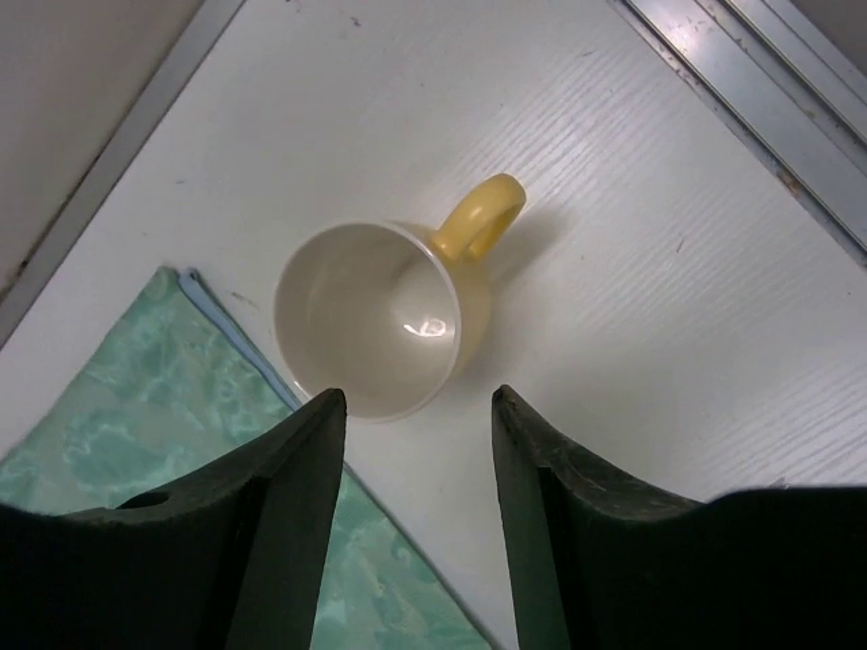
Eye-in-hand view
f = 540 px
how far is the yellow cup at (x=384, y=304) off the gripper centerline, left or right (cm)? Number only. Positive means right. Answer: -2.4
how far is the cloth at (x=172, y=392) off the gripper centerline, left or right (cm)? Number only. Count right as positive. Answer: -17.2
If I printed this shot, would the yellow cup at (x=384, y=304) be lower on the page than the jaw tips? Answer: no
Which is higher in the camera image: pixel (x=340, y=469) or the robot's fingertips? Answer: the robot's fingertips
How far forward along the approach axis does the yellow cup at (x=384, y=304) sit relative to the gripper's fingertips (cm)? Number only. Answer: 12.5
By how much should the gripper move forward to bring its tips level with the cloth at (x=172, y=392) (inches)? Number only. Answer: 4.6
